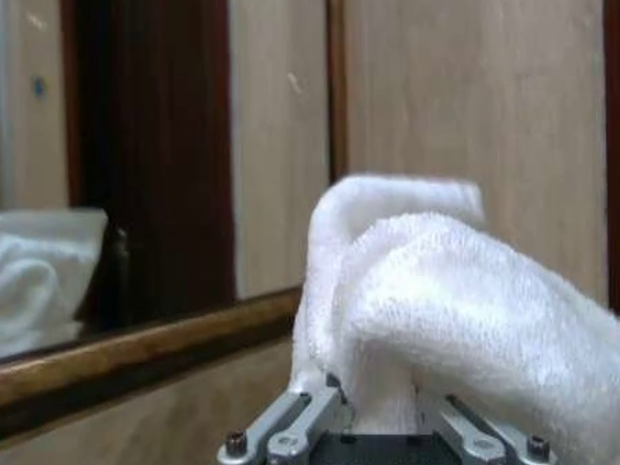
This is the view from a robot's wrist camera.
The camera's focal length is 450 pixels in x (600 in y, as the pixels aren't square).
**Question:** Between pixel x=40, y=188 and the towel at x=481, y=353, what's the distance? Answer in cm. Leave out the unit.
**Answer:** 170.2

**Question:** Between pixel x=210, y=134 and pixel x=318, y=134, what's the distance? Answer in cm. Leave out the unit.
**Answer:** 36.3

**Question:** Between pixel x=430, y=363 and pixel x=2, y=435, what's the distance? Answer in cm. Leave out the unit.
**Answer:** 37.2

**Question:** Between pixel x=355, y=333 and pixel x=145, y=373, what's the distance? Answer in cm. Leave out the unit.
**Answer:** 35.8

